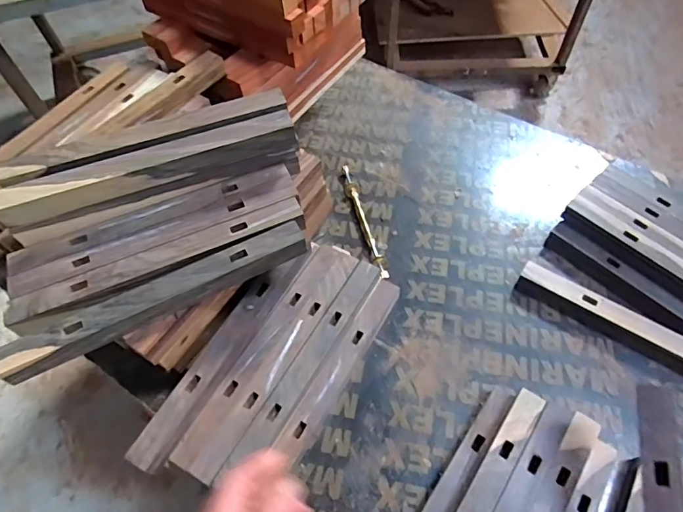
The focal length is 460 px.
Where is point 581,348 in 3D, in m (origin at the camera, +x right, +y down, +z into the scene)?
(0.327, 0.126, 0.616)

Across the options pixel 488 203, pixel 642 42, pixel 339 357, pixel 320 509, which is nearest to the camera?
pixel 320 509

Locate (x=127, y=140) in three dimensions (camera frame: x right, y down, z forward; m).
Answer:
(-0.248, -0.134, 0.541)

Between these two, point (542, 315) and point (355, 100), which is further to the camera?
point (355, 100)

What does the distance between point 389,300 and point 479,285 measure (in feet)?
0.47

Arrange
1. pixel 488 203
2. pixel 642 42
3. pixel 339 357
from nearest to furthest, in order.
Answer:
pixel 339 357
pixel 488 203
pixel 642 42

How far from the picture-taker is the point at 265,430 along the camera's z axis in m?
0.53

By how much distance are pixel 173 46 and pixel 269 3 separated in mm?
239

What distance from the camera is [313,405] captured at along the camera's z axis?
56.9cm

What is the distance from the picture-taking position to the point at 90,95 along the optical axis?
2.379ft

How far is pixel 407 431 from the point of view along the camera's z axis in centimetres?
57.2

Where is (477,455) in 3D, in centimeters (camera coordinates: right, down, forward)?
(15.8, 23.2, 52.9)

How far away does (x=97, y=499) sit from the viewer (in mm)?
1218

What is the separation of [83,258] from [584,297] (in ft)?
2.08

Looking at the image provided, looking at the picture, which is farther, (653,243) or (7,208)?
(653,243)

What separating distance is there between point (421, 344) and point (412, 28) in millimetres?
1663

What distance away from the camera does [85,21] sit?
2268 millimetres

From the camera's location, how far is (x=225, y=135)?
54.5 cm

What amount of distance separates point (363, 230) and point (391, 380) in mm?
241

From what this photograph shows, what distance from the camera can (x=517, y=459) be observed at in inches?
19.55

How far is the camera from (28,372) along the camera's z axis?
46.5cm

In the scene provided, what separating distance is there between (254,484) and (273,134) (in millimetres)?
373

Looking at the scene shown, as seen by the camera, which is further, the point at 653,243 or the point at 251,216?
the point at 653,243
